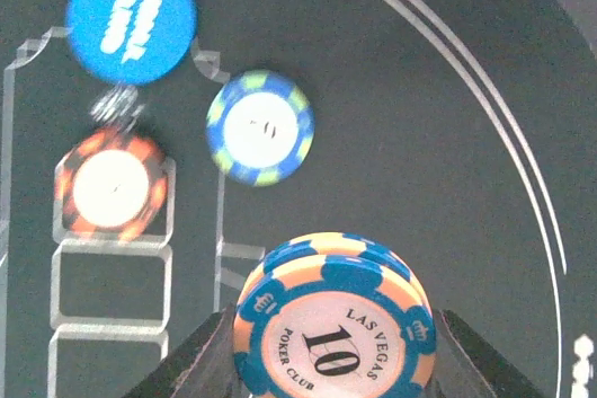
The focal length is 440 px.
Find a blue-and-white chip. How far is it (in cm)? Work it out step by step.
Location: (260, 116)
Edge pixels: (234, 179), (284, 78)
Apparent size = √((284 - 234)² + (179 - 78)²) = 113 px
Physical size ≈ 4.4 cm
Distance = focal length × physical size / apparent size = 440 × 4.4 / 113 = 17.1 cm
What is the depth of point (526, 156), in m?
0.19
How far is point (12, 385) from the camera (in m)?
0.18
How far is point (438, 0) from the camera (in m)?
0.18
